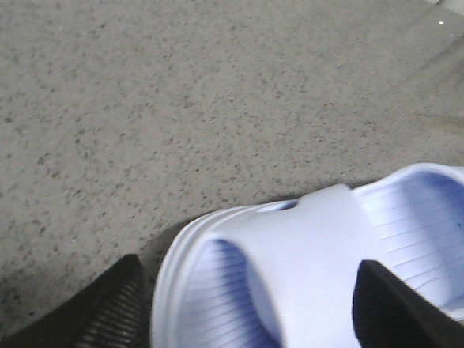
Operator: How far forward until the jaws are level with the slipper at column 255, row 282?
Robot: 5.7 cm.
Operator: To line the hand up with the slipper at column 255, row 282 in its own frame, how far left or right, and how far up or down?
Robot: Right by 0.2 cm, down by 4.1 cm.
